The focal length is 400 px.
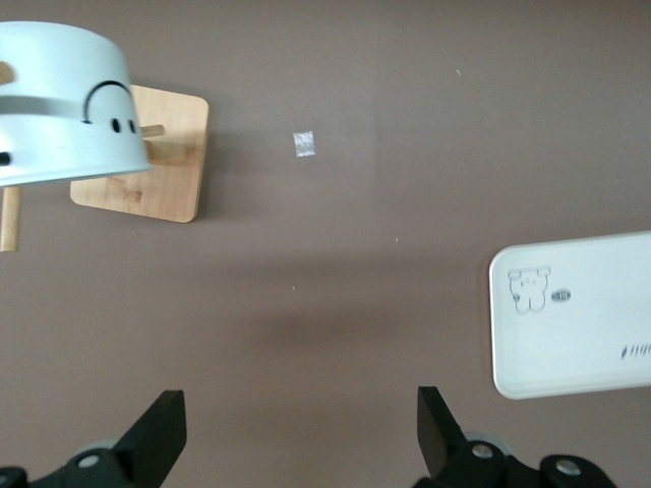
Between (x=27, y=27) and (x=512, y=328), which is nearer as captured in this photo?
(x=27, y=27)

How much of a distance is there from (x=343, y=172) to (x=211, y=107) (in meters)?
0.188

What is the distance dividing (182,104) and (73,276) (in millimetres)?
275

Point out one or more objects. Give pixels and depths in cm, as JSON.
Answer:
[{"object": "cup", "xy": [61, 101], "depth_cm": 22.9}, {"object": "tray", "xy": [581, 345], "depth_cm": 55.2}]

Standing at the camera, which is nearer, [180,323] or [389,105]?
[389,105]

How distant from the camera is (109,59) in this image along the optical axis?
0.819 feet

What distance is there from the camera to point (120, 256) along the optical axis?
0.528m

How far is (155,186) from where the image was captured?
1.663 feet

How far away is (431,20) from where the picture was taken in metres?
0.488

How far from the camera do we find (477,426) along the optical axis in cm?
57.0

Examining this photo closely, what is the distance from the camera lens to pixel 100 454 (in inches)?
4.17

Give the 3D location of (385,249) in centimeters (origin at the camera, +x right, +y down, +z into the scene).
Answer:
(7.5, 0.2, 53.0)

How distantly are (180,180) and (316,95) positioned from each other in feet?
0.677

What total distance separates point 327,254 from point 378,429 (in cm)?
26.8

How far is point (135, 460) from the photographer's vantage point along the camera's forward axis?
114mm

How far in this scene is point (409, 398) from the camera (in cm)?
56.3

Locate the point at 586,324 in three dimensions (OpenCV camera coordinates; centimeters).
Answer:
(36.1, 10.7, 54.8)

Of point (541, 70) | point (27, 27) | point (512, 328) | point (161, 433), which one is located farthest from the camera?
point (512, 328)
